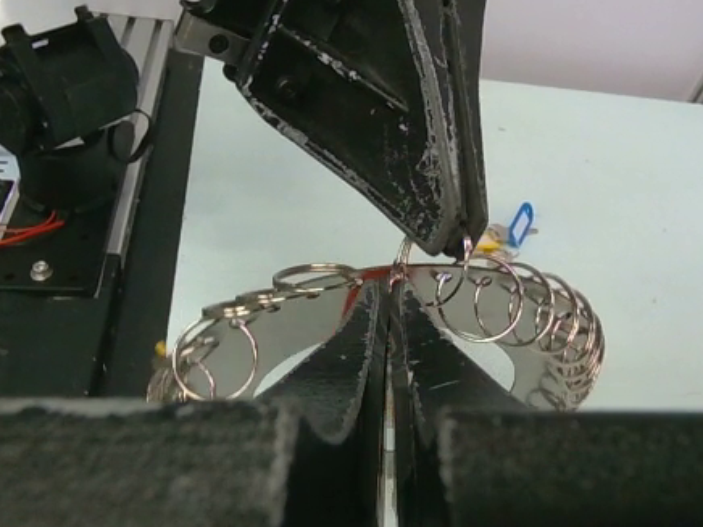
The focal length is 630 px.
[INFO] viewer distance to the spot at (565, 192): 62.6 centimetres
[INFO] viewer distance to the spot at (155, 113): 61.5 centimetres
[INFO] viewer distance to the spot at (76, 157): 45.4 centimetres
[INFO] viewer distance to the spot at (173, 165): 56.9 centimetres
